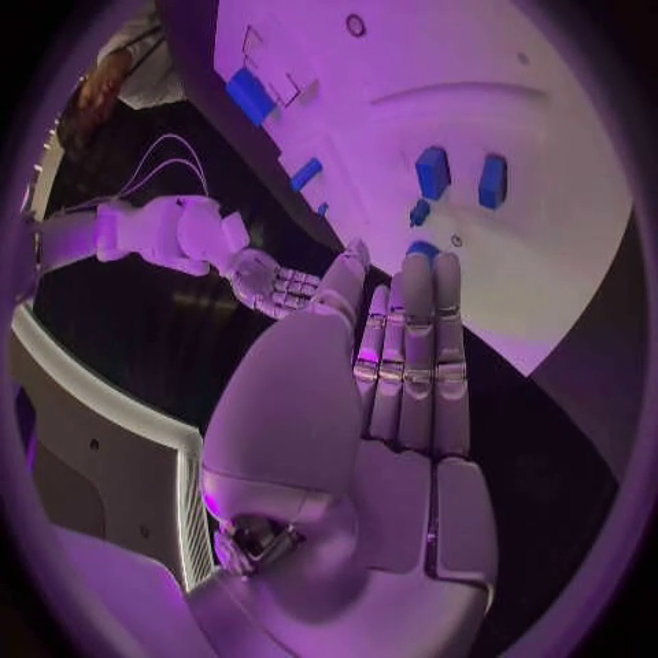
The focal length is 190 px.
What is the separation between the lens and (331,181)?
0.687ft

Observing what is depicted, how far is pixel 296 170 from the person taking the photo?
24.5 cm

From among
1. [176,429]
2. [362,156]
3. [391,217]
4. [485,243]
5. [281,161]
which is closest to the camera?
[485,243]

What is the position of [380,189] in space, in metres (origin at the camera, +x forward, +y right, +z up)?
(0.154, 0.047, 0.105)

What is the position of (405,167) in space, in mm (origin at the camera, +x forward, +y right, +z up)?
(111, 54, 94)

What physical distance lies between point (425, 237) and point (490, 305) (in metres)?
0.084

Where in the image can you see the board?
(549, 274)

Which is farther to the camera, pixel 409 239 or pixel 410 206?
pixel 409 239

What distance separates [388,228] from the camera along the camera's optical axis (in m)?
0.200

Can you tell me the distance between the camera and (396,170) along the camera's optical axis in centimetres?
11.9

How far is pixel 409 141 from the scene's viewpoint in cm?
9.0

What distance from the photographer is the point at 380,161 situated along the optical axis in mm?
124

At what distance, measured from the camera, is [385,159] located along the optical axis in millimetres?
118

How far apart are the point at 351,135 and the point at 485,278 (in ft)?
0.488

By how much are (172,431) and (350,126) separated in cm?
214.5

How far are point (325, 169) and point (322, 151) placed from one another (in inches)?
1.01

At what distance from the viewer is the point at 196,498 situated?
106.8cm

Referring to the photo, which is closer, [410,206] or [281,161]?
[410,206]
